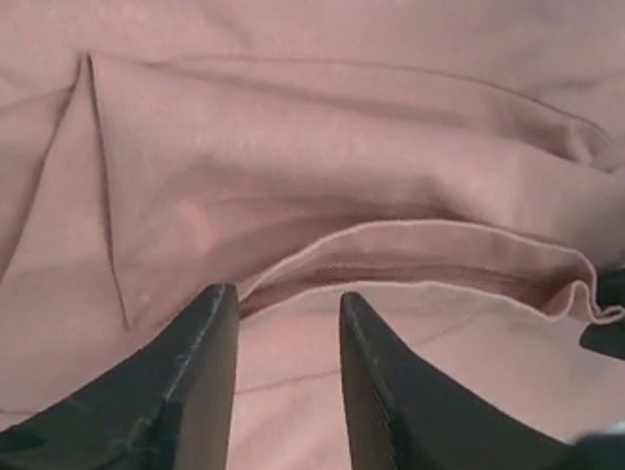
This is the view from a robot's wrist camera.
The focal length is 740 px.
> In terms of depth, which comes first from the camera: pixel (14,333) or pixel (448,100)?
pixel (14,333)
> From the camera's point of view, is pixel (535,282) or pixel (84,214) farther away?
pixel (535,282)
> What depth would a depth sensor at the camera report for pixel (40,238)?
~6.9 in
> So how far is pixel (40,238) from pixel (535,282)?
~5.7 in
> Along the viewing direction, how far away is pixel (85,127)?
~7.1 in
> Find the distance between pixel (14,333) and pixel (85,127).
~2.1 in
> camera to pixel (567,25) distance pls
~10.0 in
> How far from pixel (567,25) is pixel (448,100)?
~2.2 in
